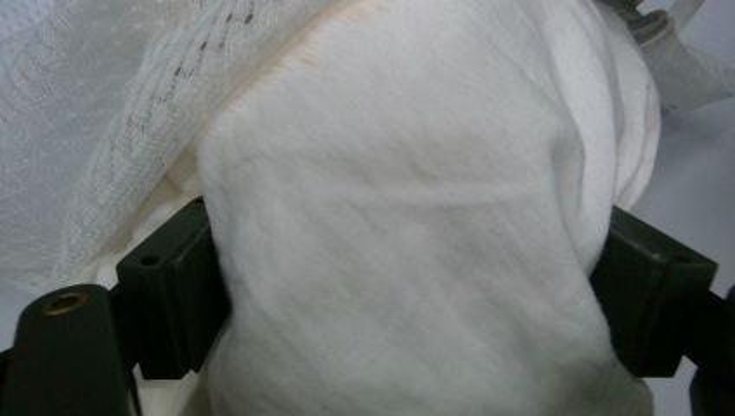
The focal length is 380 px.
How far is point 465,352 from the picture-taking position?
67 mm

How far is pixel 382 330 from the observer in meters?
0.068

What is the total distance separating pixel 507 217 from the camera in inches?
2.59

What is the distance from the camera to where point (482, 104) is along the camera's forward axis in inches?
2.84

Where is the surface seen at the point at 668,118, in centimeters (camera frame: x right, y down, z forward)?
(18.5, -5.5, 23.0)

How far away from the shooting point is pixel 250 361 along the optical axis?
0.070 m

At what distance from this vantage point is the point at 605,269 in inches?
3.02

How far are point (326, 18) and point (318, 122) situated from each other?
2.0 centimetres

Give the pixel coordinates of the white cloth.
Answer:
(408,215)

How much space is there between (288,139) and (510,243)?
4.6cm

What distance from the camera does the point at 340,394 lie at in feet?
0.217

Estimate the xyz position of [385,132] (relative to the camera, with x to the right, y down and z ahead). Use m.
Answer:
(0.003, -0.014, 0.071)

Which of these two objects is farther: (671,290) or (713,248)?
(713,248)

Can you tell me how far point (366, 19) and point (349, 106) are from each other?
0.017 m

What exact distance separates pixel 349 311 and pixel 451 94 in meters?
0.045

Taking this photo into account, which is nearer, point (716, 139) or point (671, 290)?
point (671, 290)

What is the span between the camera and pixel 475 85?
0.073 meters
